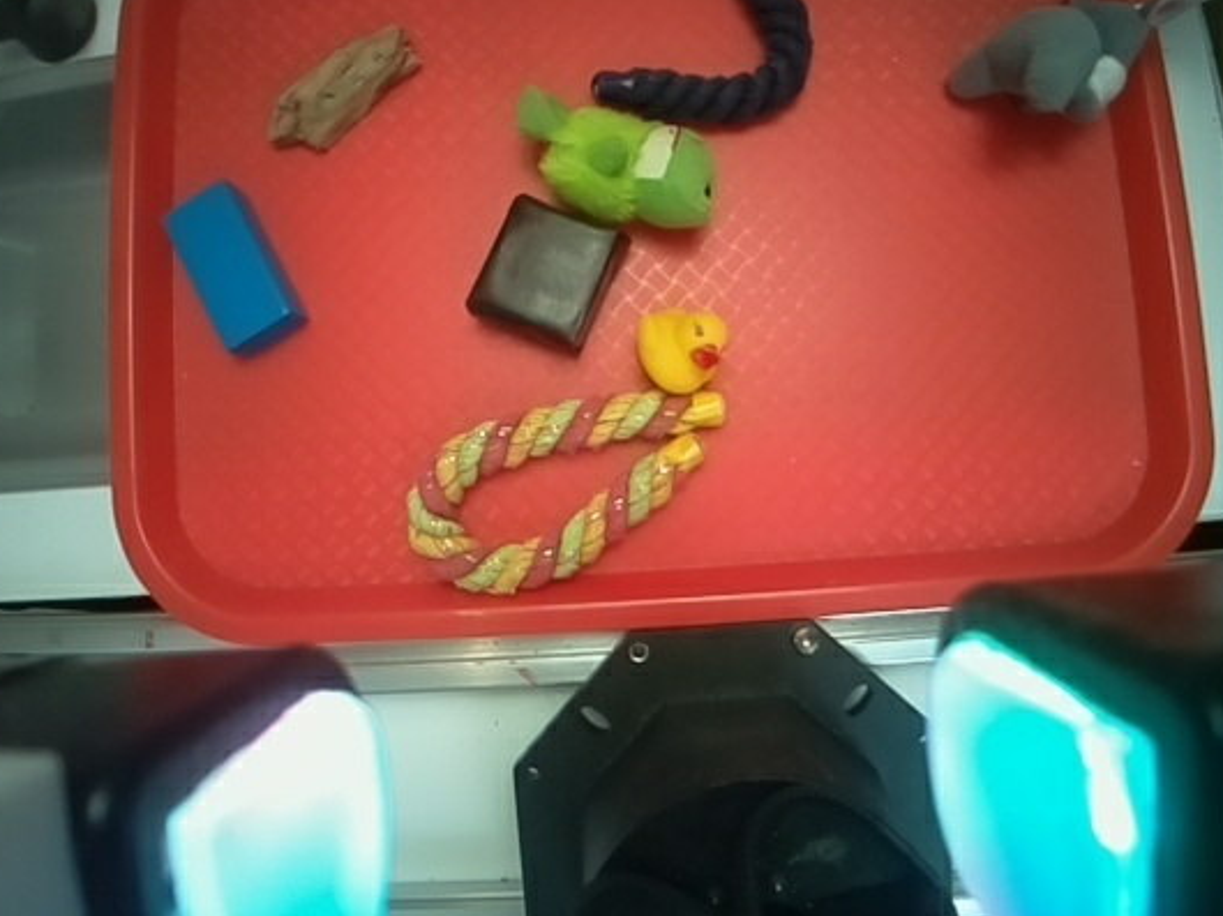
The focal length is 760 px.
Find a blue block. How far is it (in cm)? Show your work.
Pixel: (238, 268)
Edge pixels: (195, 289), (271, 249)
Span in the image = √((271 − 195)² + (289 − 249)²) = 86 px
True span ≈ 3.3 cm
Depth = focal length × true span / span in the image = 760 × 3.3 / 86 = 29.2 cm
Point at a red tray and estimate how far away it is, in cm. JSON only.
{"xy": [935, 487], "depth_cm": 29.1}
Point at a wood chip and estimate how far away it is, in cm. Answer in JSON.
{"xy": [344, 91], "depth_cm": 28.5}
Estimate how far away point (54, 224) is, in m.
0.294
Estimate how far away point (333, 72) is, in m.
0.282
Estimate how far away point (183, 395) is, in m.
0.287
